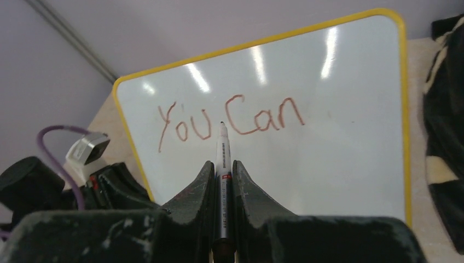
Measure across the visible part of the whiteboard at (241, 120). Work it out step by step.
Physical size ≈ 34.9 cm
Edges: (124, 125), (407, 115)
Size in the image = √((407 - 124)² + (125 - 115)²) = 283 px
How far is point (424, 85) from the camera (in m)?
0.419
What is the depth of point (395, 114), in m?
0.236
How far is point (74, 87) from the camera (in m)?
0.758
